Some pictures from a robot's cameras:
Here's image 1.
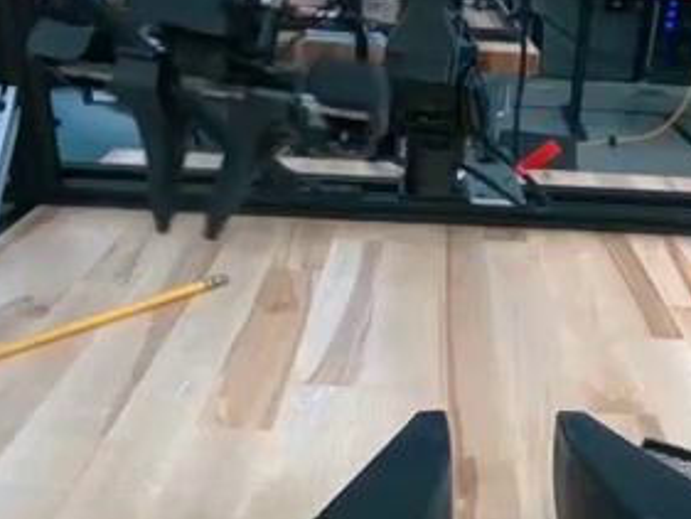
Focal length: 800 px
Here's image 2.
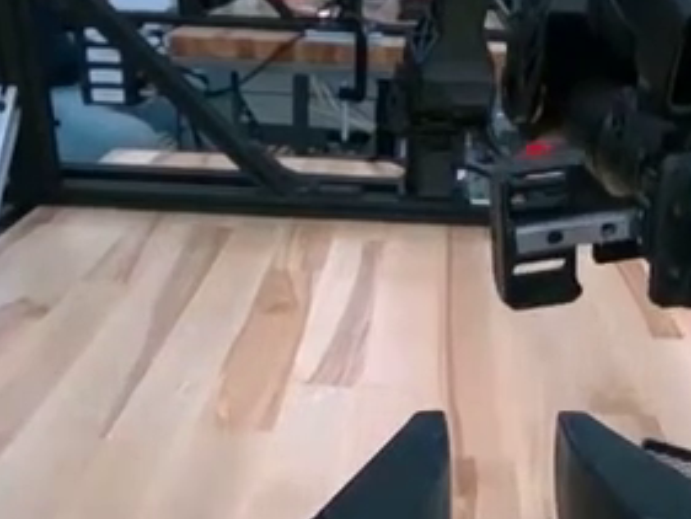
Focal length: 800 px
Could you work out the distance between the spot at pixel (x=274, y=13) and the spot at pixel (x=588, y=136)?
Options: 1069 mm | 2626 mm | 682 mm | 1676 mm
1676 mm
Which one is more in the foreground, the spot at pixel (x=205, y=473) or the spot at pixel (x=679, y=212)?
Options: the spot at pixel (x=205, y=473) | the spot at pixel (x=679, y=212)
the spot at pixel (x=679, y=212)
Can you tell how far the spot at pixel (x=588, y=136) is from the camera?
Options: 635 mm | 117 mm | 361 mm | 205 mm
361 mm
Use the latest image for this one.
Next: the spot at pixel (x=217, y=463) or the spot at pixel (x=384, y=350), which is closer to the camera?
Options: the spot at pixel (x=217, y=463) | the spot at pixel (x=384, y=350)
the spot at pixel (x=217, y=463)
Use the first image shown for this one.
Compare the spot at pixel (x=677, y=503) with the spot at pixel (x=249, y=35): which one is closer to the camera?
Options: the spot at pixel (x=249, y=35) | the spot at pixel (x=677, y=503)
the spot at pixel (x=677, y=503)
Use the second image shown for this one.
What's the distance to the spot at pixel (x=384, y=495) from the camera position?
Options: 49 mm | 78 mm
78 mm
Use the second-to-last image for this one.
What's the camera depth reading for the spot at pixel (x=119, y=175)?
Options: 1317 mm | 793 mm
793 mm
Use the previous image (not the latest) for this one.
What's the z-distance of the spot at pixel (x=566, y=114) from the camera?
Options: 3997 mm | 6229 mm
3997 mm
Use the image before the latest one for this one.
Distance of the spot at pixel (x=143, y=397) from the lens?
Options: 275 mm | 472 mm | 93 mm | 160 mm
472 mm
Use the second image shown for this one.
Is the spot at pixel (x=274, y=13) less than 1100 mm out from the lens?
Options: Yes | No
No
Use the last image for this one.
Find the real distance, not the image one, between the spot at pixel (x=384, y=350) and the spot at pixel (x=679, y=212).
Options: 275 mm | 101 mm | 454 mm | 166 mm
275 mm
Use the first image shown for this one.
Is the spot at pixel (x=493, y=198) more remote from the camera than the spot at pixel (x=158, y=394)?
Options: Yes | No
Yes
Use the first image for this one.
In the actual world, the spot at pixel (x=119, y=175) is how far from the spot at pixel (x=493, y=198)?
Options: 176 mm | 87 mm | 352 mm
352 mm
